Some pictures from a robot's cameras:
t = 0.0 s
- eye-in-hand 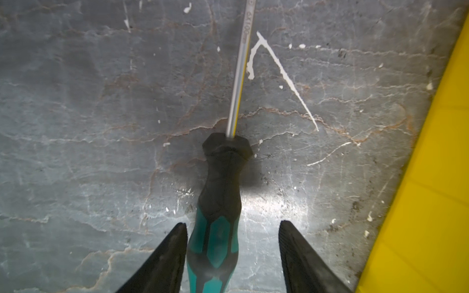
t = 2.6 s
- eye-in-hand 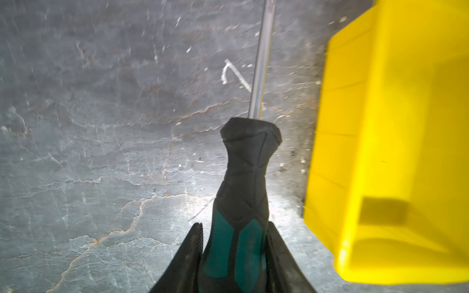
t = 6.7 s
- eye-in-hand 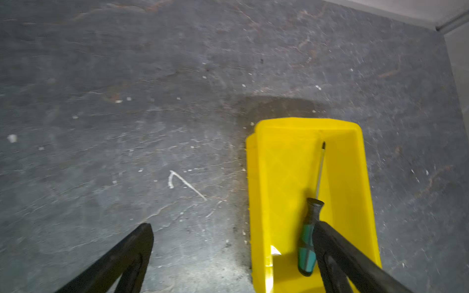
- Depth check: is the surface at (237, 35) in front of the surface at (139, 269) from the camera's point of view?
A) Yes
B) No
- B)
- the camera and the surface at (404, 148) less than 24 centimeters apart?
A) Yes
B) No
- B)
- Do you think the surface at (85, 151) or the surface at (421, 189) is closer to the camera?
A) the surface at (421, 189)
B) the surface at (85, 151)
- B)
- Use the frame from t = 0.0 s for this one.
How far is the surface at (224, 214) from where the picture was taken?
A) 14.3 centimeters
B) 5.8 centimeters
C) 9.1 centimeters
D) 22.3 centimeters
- C)
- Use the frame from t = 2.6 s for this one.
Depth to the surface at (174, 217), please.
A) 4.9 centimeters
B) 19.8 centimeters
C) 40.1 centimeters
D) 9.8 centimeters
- B)
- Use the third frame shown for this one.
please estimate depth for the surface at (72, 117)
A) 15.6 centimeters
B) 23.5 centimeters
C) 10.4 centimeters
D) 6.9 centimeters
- B)
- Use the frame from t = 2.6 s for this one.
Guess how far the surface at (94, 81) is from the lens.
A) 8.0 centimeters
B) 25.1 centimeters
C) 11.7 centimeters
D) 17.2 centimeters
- D)
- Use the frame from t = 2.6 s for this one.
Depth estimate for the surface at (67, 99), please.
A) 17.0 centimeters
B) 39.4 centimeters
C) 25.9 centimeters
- A)
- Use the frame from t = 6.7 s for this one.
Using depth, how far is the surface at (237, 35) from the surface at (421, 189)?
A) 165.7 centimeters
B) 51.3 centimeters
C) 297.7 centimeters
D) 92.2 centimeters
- B)
